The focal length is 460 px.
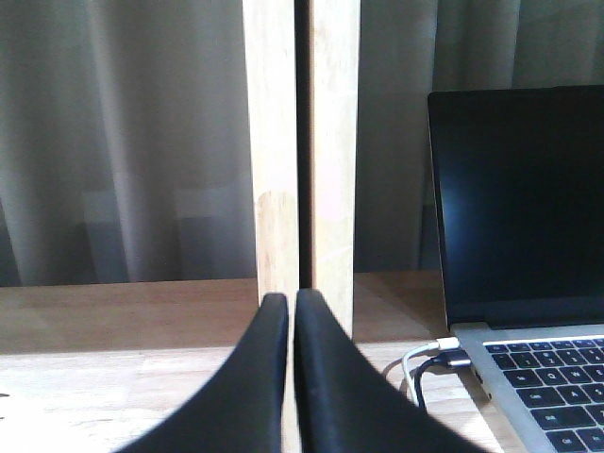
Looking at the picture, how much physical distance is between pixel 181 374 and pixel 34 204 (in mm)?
320

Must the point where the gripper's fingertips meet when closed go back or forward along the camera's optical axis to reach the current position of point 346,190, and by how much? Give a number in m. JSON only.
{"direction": "forward", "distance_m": 0.077}

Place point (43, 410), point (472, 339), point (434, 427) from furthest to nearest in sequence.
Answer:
1. point (472, 339)
2. point (43, 410)
3. point (434, 427)

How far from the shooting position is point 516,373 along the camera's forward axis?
0.356 meters

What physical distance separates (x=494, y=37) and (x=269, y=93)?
443mm

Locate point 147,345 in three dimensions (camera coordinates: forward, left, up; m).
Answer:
(0.423, 0.130, -0.126)

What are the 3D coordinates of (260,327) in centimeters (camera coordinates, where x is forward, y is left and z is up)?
(9.6, 0.6, -2.5)

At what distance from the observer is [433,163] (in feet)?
1.430

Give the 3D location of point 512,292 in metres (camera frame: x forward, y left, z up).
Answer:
(0.421, -0.198, -0.077)

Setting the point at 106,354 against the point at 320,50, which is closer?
the point at 320,50

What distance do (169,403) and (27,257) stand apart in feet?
1.096

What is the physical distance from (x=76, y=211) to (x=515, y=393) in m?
0.507

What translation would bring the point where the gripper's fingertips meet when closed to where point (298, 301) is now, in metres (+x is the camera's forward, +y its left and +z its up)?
(-0.011, -0.001, 0.008)

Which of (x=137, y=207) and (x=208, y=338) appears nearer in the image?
(x=208, y=338)

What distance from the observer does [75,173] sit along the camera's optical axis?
0.569m

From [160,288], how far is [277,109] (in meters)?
0.394

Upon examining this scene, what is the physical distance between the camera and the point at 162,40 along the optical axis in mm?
528

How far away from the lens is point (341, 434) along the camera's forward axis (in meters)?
0.062

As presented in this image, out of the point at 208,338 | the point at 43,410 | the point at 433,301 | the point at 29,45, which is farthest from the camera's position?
the point at 29,45

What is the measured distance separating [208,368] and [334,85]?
28.9 cm

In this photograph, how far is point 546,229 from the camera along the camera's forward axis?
1.411 feet

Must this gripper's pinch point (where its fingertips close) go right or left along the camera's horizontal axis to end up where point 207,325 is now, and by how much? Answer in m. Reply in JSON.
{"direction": "left", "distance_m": 0.081}

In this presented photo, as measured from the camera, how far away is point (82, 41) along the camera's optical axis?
52.5 centimetres

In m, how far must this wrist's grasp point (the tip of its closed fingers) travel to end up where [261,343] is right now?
0.031

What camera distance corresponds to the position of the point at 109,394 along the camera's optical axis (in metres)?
0.366

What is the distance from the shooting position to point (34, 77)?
1.753ft

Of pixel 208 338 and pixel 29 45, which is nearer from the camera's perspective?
pixel 208 338
